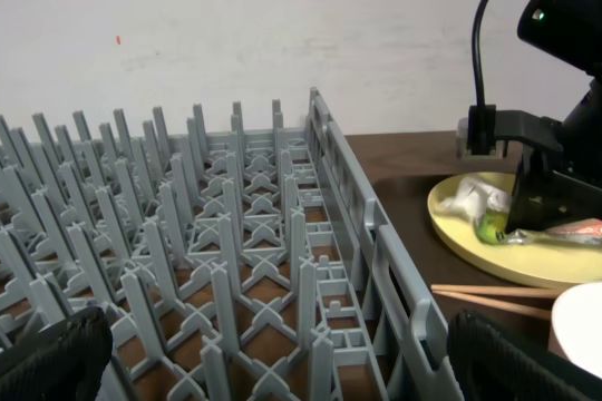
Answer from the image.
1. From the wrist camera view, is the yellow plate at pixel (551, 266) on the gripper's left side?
No
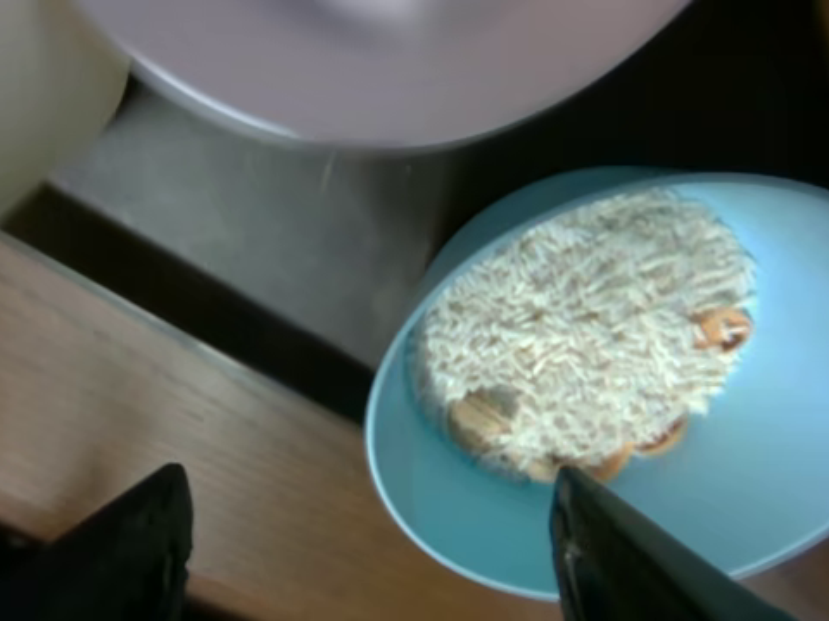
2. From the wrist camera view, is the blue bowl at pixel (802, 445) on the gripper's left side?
No
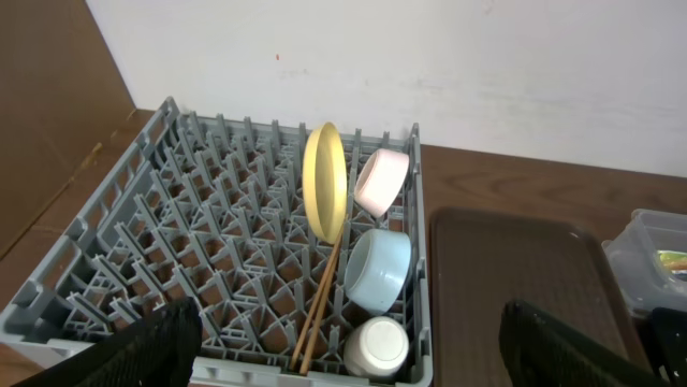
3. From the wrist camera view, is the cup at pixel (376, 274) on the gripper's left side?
No
